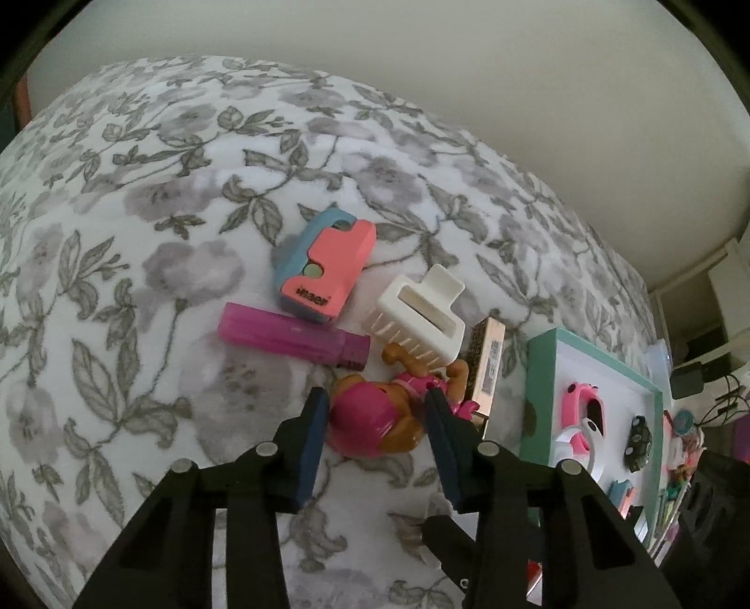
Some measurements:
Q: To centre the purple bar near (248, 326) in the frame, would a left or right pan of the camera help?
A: left
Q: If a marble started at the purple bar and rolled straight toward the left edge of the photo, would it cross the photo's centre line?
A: no
